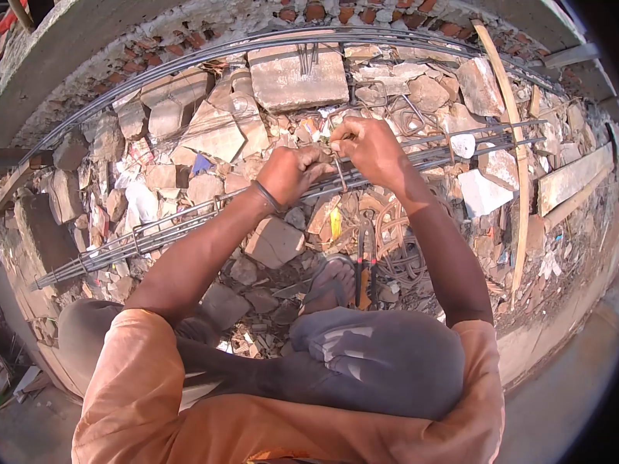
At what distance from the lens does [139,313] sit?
0.676 ft

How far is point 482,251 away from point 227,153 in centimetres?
71.9

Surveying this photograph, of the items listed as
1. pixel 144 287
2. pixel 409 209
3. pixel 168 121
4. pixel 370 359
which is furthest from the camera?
pixel 168 121

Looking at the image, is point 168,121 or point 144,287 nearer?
point 144,287

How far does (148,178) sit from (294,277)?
435 millimetres

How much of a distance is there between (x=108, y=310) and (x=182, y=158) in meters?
0.39

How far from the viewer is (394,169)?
0.27 m

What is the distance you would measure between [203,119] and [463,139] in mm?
528

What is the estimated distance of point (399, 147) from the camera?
0.27m

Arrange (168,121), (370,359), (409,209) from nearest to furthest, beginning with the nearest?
(370,359) → (409,209) → (168,121)

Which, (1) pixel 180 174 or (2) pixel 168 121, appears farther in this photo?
(1) pixel 180 174

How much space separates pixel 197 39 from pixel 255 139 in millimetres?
288

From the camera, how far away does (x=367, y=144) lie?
0.28 meters

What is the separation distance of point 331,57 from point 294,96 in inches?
4.61

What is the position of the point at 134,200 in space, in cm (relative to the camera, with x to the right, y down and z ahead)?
(-47.6, -8.5, 51.8)

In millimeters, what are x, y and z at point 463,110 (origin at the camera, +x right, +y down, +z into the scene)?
(391, -289, 436)

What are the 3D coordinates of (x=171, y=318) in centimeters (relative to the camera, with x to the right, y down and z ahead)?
(-16.5, 10.8, 24.1)

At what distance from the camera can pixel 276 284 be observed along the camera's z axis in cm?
57.2

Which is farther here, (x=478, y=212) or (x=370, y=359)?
(x=478, y=212)

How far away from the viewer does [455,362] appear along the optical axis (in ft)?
0.51

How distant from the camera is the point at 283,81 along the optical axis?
0.40 meters

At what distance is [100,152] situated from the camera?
0.45 metres

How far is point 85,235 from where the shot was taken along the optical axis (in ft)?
1.75
